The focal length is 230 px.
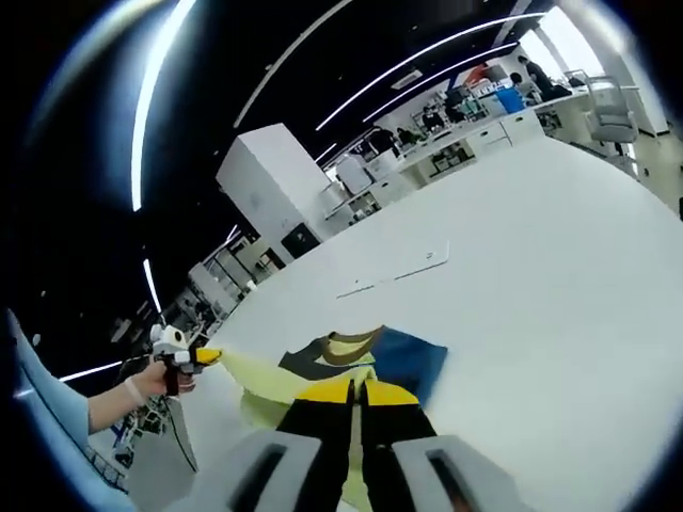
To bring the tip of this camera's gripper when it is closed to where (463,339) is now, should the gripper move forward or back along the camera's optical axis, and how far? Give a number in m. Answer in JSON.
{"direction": "forward", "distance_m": 0.106}

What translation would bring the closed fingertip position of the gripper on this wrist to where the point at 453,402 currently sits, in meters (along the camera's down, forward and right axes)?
(0.074, 0.052, 0.087)

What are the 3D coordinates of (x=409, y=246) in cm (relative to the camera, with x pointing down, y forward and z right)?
(-6.0, 52.6, 13.3)

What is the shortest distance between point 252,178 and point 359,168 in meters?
1.523

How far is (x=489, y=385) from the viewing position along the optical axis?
16.7 centimetres

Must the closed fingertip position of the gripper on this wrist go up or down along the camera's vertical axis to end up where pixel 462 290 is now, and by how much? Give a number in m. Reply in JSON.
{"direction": "up", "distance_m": 0.028}

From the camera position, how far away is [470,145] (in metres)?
1.614

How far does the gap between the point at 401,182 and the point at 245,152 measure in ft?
6.745

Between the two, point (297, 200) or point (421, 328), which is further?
point (297, 200)

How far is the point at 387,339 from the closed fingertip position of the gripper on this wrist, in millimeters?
191

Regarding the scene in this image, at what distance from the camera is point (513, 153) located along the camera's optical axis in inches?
22.21

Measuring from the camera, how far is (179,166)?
7.470 feet

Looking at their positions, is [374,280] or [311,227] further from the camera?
[311,227]

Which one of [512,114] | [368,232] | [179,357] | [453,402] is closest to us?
[453,402]

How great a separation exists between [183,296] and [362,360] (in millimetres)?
6820

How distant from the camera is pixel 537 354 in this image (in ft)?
0.496

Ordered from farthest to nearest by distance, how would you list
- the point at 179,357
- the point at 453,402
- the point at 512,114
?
the point at 512,114 > the point at 179,357 > the point at 453,402

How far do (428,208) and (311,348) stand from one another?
1.745 ft

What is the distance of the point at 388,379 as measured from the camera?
0.813 feet

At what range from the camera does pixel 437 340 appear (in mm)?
260

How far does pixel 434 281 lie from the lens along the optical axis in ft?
1.192

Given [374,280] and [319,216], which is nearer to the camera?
[374,280]

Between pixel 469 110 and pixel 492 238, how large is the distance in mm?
5321

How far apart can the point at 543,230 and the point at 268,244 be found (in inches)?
136.76

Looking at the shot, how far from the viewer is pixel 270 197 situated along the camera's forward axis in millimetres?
2741

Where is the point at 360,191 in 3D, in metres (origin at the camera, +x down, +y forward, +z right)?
(-0.885, 2.359, 0.072)

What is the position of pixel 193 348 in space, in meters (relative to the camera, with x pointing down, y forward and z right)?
(0.140, 0.318, -0.293)
